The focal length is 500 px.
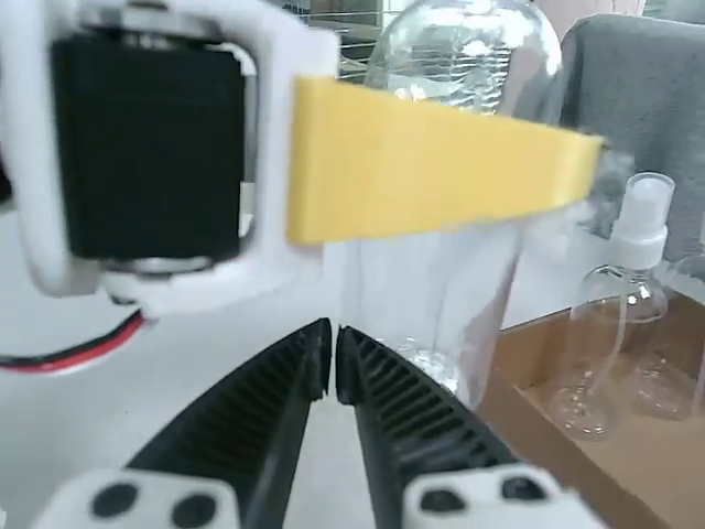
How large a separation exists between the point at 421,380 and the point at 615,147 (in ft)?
1.452

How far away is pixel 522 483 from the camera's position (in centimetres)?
7.8

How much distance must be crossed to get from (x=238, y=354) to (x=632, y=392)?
0.249 m

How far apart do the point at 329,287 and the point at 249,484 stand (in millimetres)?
333

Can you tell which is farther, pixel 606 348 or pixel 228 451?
pixel 606 348

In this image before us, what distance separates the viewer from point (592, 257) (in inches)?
18.09

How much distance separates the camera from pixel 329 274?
16.93 inches

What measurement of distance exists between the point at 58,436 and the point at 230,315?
0.134 metres

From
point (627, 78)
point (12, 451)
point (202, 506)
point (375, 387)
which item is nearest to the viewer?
point (202, 506)

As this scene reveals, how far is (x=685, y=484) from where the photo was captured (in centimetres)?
24.7

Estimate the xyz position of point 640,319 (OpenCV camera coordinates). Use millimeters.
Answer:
(136, 27, 246)

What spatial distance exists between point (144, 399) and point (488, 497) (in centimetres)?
27.5

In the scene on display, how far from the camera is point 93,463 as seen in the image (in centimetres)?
26.0

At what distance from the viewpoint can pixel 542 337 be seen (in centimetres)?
29.1

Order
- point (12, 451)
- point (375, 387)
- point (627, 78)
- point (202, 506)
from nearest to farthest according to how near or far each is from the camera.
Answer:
point (202, 506)
point (375, 387)
point (12, 451)
point (627, 78)

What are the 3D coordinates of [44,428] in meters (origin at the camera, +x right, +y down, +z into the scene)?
(-0.179, 0.092, 0.279)

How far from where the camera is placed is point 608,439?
271 mm

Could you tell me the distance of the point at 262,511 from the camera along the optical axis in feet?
0.261

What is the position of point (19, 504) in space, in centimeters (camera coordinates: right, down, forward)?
(-16.6, 11.5, 23.7)

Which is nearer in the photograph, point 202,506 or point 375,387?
point 202,506

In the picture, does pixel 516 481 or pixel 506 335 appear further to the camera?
pixel 506 335

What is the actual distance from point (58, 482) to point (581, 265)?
0.414 metres

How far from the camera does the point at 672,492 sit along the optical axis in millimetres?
243
